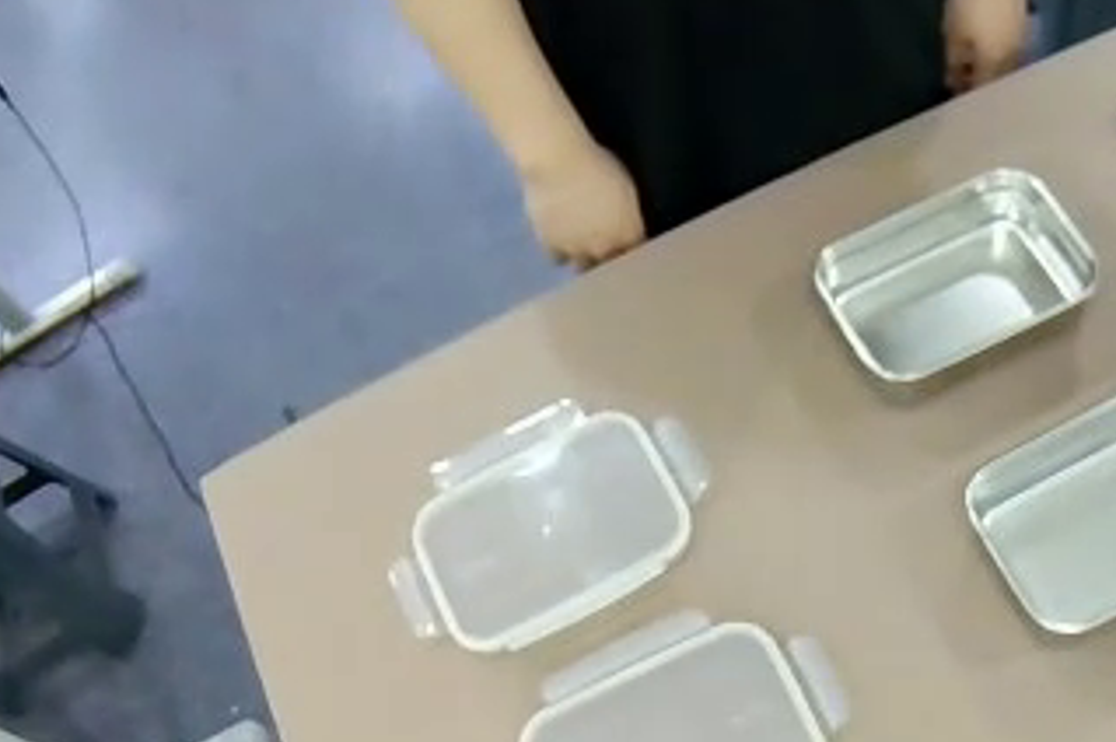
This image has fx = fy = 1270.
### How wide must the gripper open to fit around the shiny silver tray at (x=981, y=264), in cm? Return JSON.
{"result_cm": 11.6}

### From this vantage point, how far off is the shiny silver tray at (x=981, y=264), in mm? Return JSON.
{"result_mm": 931}

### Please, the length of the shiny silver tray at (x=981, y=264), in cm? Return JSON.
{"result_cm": 18.8}

